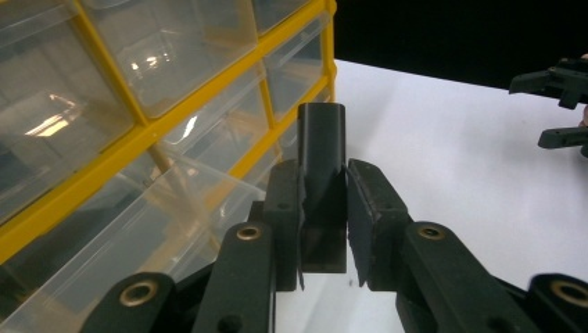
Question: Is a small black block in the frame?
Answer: Yes.

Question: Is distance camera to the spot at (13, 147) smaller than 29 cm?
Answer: Yes.

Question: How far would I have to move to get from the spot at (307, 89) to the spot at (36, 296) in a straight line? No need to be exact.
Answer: About 30 cm.

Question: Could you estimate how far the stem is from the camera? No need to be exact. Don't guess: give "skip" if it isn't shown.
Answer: skip

